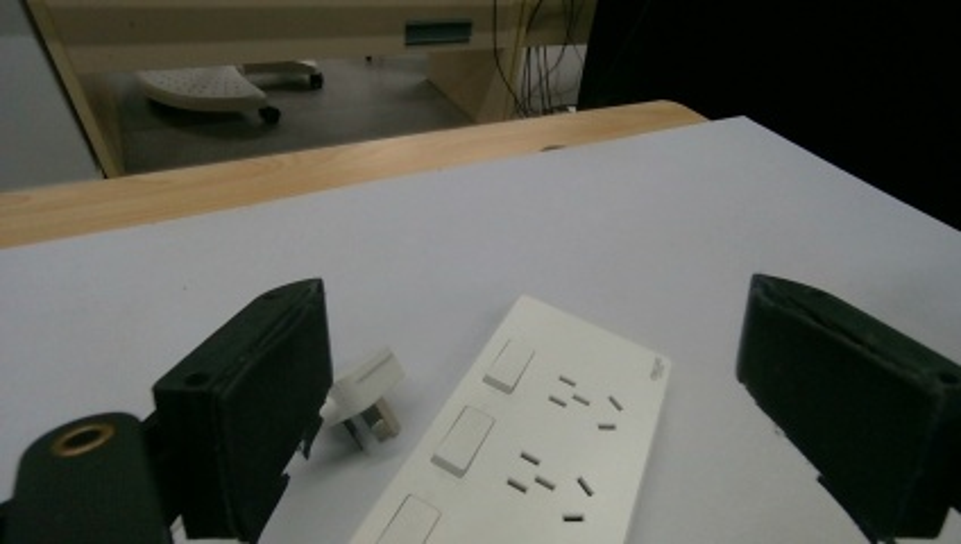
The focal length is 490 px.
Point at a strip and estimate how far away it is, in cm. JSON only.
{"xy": [533, 443], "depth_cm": 20.0}
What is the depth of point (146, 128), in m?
1.532
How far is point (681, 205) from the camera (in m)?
0.404
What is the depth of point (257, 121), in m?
1.649
